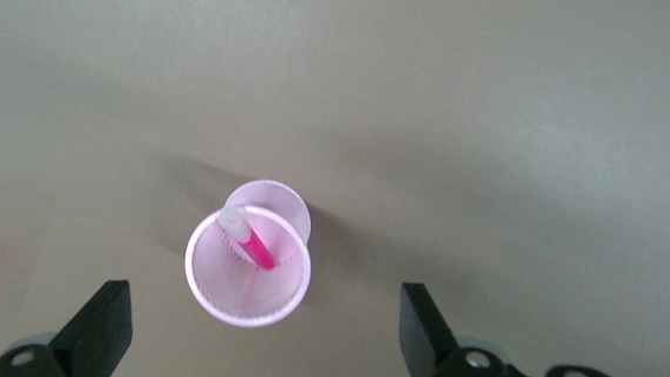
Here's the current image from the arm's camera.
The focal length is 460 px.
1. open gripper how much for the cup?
Probably around 4.6 in.
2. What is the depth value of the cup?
I'd say 14.0 in.
